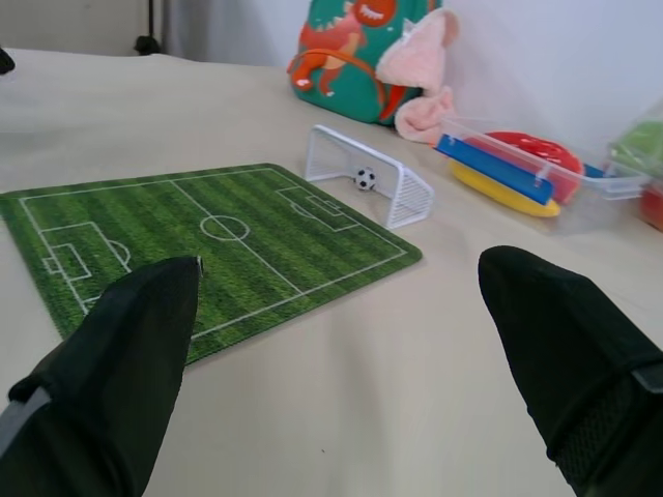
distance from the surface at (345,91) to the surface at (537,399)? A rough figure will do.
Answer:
657 millimeters
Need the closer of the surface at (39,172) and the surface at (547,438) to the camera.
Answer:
the surface at (547,438)
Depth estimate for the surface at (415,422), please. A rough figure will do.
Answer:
176 millimeters
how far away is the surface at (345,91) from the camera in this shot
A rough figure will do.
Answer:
672 millimeters
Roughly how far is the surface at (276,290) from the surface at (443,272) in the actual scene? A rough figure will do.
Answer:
128 millimeters
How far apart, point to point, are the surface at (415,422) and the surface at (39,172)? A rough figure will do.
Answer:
321 millimeters
